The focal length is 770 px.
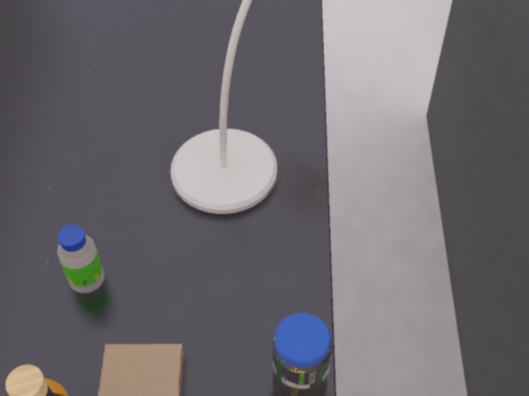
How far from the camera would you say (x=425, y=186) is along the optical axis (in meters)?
2.060

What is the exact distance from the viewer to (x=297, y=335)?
2.557 feet

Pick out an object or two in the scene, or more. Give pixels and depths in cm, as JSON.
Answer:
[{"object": "bottle", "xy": [79, 259], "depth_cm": 89.5}]

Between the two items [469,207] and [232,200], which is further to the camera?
[469,207]

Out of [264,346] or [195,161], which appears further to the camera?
[195,161]

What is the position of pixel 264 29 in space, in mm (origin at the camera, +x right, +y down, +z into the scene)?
(1, -276, 1251)

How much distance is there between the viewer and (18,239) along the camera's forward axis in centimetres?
99.7

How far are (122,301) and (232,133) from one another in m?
0.293

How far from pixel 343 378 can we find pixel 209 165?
0.847m

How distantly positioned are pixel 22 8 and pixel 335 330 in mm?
990

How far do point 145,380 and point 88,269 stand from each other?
0.154 m

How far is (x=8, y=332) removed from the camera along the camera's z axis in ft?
2.998

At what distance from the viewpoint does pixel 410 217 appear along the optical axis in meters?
1.996

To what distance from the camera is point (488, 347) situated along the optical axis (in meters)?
1.523

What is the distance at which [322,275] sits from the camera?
3.149ft

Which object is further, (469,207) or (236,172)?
(469,207)

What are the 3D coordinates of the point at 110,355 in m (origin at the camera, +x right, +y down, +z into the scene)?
(-0.174, 0.178, 0.868)

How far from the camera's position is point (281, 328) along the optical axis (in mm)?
784
